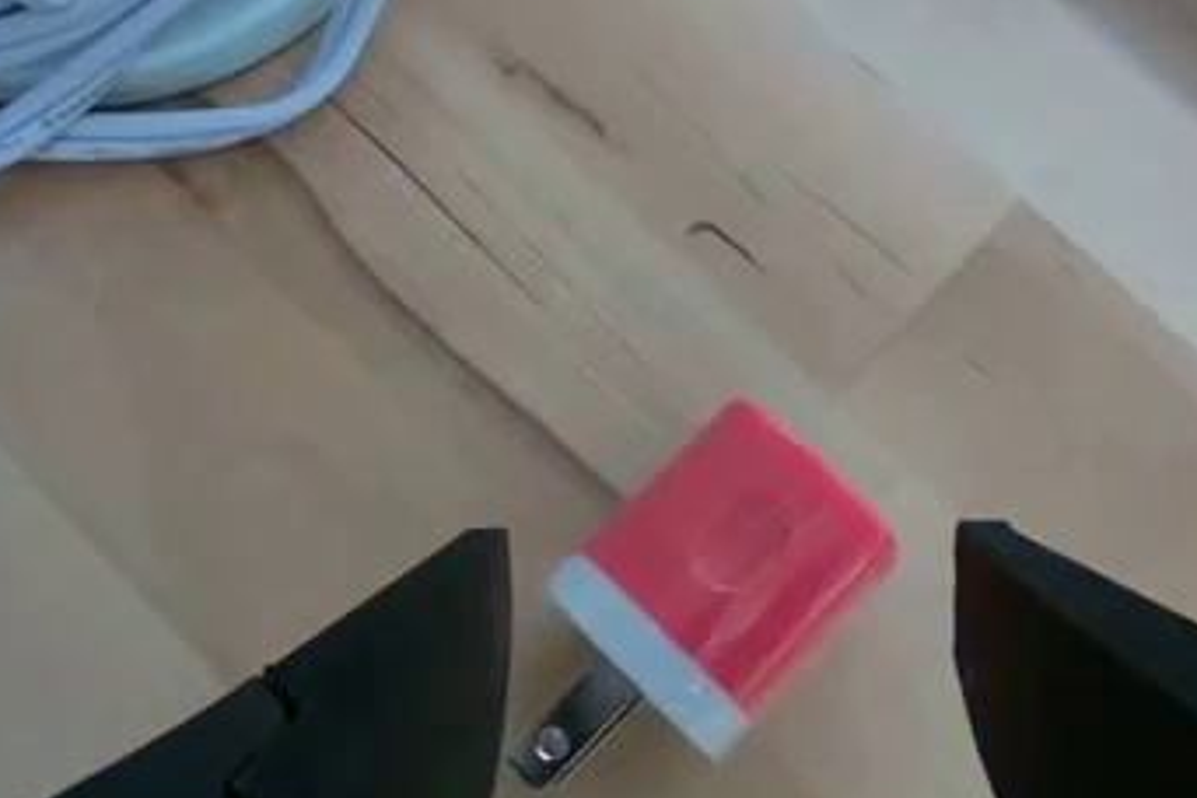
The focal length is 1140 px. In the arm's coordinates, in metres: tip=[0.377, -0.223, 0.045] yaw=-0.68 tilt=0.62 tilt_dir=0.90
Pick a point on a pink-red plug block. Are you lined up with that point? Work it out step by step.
Pink-red plug block: at (726, 575)
Spot straight below the gripper: (741, 603)
Error right in the picture ≈ -0.002 m
Error up in the picture ≈ 0.002 m
Picture right, in the arm's axes = (cos(yaw), sin(yaw)) = (cos(-0.68), sin(-0.68)) = (0.778, -0.629)
Picture up, in the arm's axes = (-sin(yaw), cos(yaw)) = (0.629, 0.778)
Move = error right × picture right + error up × picture up = -0.002 × (0.778, -0.629) + 0.002 × (0.629, 0.778) = (0.000, 0.003) m
Target = tip + move = (0.377, -0.223) + (0.000, 0.003) = (0.377, -0.220) m
Length of the move = √(0.000² + 0.003²) = 0.003 m
Lined up (within 0.02 m)? 0.003 < 0.02, so yes
